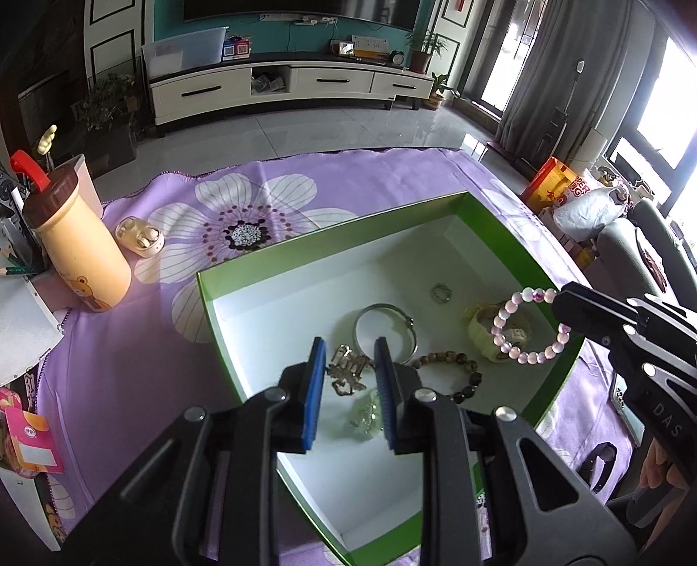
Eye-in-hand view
How far from the camera would you say the gold ornament at pixel column 349, row 370 is? Roughly is fine.
=> 11 cm.
How far away does the green box at pixel column 332, row 231 sit from the point where this was shot? Roughly is fine.
=> 20 cm.
Camera-to-point column 172, row 123 range? Roughly is fine.
=> 115 cm.
How far off is point column 464, row 76 from the gold ornament at pixel column 349, row 370? Roughly is fine.
=> 306 cm.
Is it more than 90 cm from the camera to point column 309, row 89?
=> Yes.
Okay, how far behind point column 261, row 208 does point column 570, row 233 sit? Roughly is fine.
=> 61 cm.
Any idea how far the green box at pixel column 332, row 231 is from point column 268, row 313? Roughly is fine.
=> 9 cm.
